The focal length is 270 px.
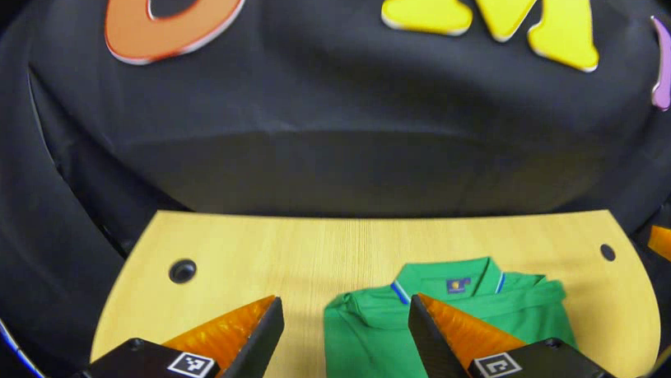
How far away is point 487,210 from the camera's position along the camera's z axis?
1.446ft

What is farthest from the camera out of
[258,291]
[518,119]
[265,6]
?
[258,291]

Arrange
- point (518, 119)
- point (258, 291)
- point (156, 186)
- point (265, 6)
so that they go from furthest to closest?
point (156, 186) > point (258, 291) > point (518, 119) > point (265, 6)

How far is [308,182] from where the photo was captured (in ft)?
1.379

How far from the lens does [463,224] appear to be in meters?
0.456

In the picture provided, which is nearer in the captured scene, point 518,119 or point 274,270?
point 518,119

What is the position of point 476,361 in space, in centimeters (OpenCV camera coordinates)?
(5.0, 7.1, 6.5)

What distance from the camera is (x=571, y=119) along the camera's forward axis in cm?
28.3

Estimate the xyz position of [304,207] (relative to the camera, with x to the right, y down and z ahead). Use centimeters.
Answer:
(-5.6, 3.8, 46.2)

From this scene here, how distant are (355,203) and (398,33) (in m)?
0.311

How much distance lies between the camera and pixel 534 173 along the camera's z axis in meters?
0.368

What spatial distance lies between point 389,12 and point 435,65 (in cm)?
9.6

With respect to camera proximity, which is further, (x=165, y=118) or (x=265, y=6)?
(x=165, y=118)

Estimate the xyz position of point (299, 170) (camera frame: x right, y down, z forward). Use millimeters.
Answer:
(-56, -33, 404)

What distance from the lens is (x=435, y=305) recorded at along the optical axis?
0.420ft

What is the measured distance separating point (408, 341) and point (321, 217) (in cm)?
28.4

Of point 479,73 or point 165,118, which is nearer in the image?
point 479,73

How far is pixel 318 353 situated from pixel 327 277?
0.446 ft

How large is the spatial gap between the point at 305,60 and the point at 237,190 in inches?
10.68

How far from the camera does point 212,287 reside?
0.365m

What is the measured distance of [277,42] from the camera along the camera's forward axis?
278mm

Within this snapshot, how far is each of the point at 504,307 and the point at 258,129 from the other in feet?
1.567

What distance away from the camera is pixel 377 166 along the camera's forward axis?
391mm
